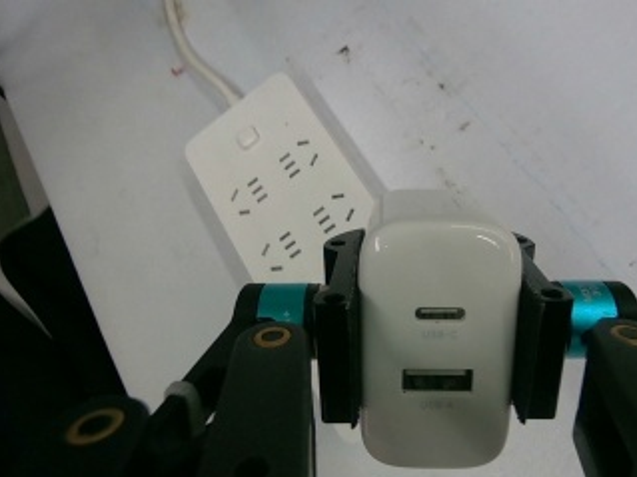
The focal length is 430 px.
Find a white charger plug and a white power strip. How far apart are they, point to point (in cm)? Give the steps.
White charger plug: at (440, 258), depth ≈ 8.1 cm
White power strip: at (290, 196), depth ≈ 25.7 cm
Offset across the image ≈ 7.0 cm
Depth offset = 25.7 - 8.1 = 17.6 cm
Total distance = sqrt(offset across the image^2 + depth offset^2) = sqrt(7.0^2 + 17.6^2) = 18.9 cm
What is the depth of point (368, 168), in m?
0.280
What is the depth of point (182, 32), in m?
0.336
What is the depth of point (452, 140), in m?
0.270
